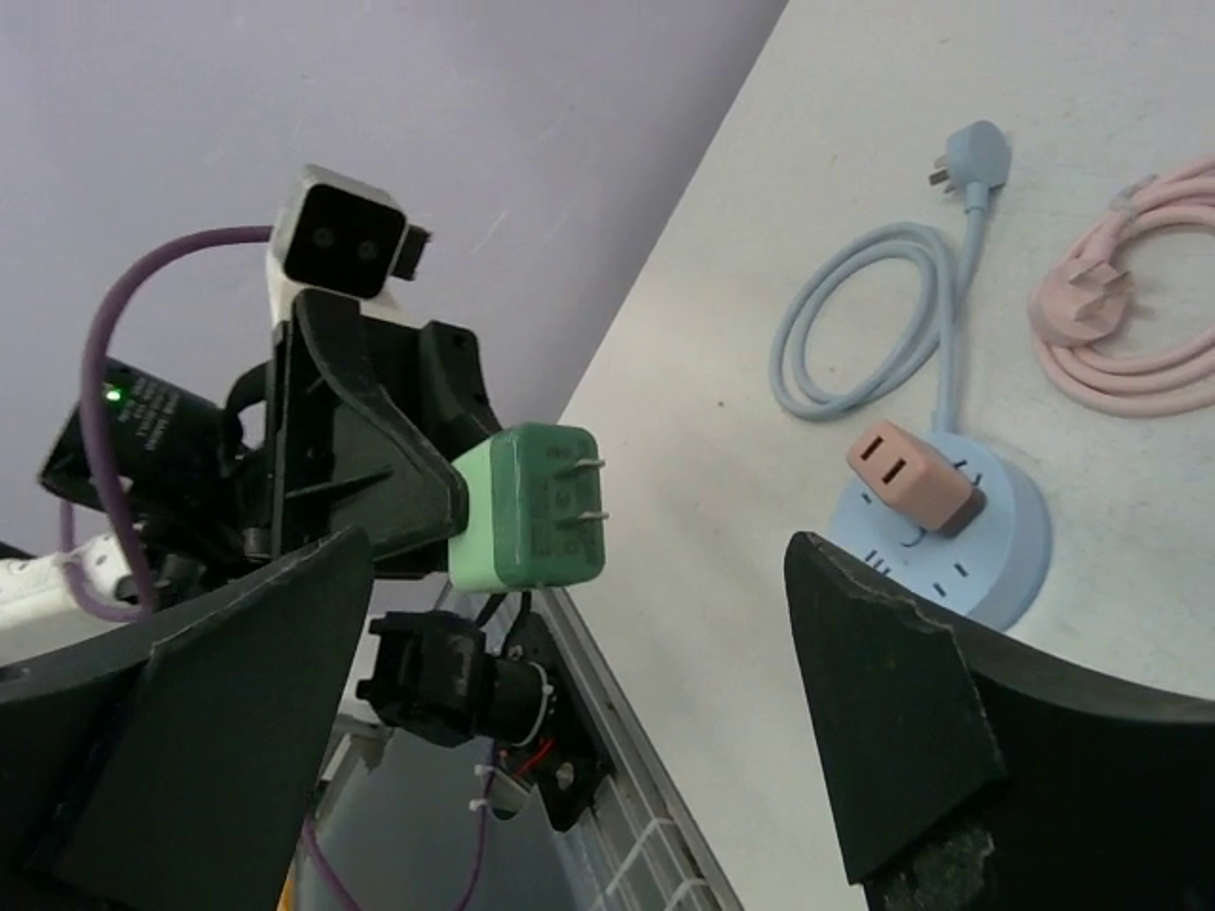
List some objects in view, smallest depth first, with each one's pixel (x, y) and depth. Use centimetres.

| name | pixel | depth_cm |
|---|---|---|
| pink plug adapter | [904, 471] | 30.5 |
| blue round power strip | [990, 572] | 30.6 |
| pink power cord | [1084, 297] | 31.9 |
| pink plug adapter | [1081, 300] | 32.0 |

